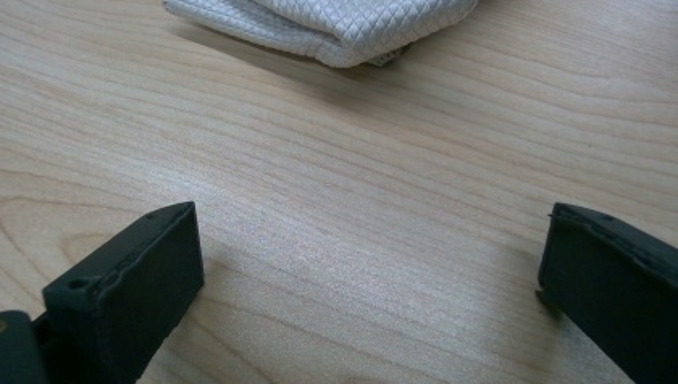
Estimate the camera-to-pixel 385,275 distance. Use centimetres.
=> The camera is 9.6 centimetres from pixel 385,275.
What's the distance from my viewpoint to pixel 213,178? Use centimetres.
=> Pixel 213,178 sits about 11.0 centimetres away.
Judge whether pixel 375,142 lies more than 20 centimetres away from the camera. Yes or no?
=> no
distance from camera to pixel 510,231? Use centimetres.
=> Looks like 10.1 centimetres.
